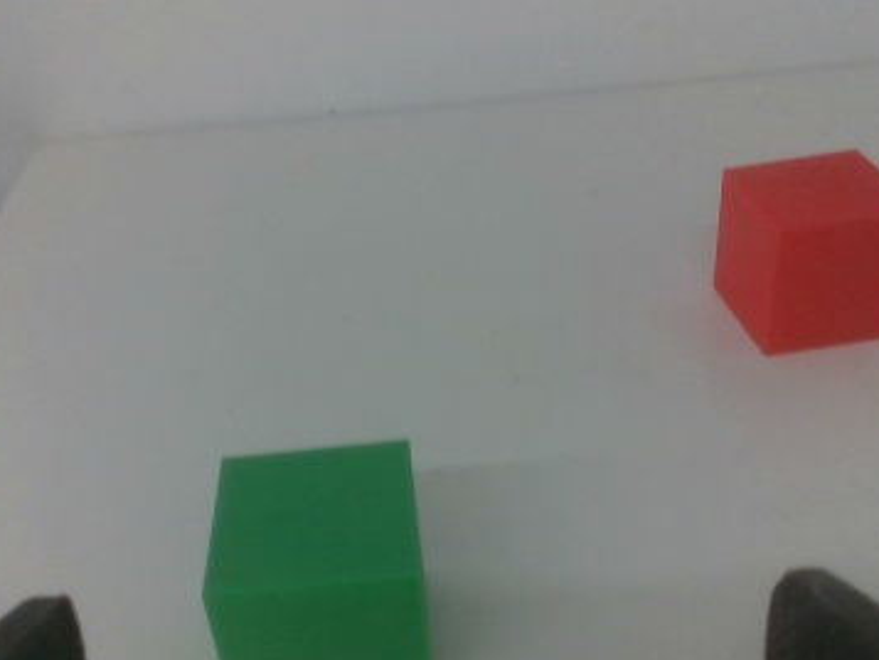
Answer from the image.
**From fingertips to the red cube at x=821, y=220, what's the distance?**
The gap is 295 millimeters.

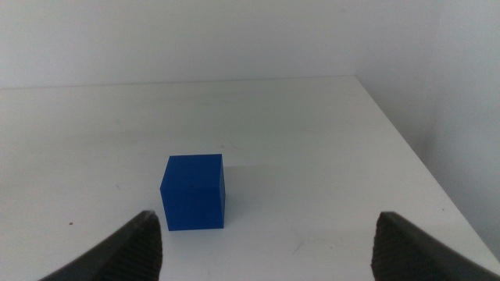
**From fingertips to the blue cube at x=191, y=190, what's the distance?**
The gap is 185 millimeters.

